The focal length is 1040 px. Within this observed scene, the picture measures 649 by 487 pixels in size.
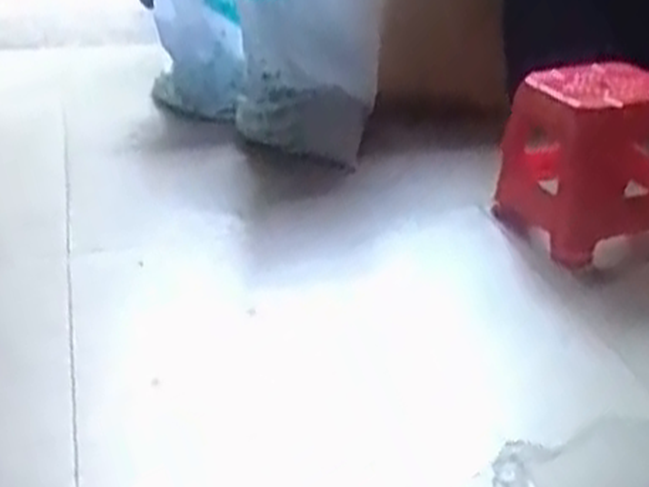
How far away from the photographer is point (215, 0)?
2.201 metres

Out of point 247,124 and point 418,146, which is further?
point 418,146

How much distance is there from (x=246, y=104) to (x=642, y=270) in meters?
0.915

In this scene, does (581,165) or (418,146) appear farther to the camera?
(418,146)

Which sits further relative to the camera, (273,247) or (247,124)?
(247,124)

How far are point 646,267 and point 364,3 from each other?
747mm

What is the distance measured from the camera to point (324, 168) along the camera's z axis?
2042mm

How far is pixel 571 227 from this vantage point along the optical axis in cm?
180.7

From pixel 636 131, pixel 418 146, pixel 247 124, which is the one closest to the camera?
pixel 636 131

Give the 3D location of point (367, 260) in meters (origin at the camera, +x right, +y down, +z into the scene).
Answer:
(0.076, 0.030, 1.860)

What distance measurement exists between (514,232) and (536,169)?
0.130 metres

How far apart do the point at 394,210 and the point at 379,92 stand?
0.355 meters

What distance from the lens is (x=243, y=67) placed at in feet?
7.331

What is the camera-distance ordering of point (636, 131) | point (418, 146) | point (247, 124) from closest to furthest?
point (636, 131) → point (247, 124) → point (418, 146)

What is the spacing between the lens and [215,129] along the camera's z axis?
7.361ft

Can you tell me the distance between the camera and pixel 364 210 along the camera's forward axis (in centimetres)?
191.7

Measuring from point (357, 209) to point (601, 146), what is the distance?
0.453 meters

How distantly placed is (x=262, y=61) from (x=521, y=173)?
59.0 cm

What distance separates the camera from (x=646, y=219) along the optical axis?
1801 mm

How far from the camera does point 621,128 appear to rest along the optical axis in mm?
1689

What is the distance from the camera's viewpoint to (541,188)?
6.041ft

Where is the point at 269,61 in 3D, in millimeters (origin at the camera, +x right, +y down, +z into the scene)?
(-110, -362, 2075)

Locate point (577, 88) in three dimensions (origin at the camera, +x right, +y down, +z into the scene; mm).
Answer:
(422, -259, 1761)
